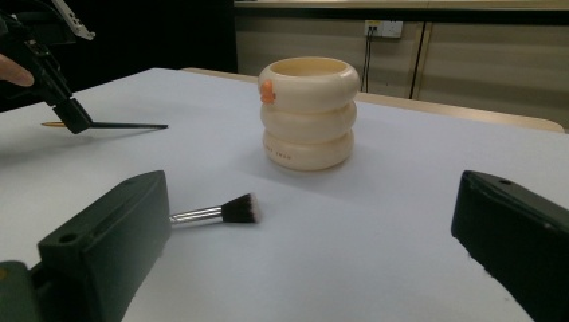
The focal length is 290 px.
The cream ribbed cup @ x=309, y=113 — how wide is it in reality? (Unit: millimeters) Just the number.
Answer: 95
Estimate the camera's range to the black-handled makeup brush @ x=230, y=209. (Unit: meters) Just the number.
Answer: 0.241
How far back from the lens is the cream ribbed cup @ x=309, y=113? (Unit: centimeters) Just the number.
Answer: 26.7
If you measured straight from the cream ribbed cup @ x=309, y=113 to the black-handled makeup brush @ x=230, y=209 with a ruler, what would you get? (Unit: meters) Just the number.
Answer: 0.111
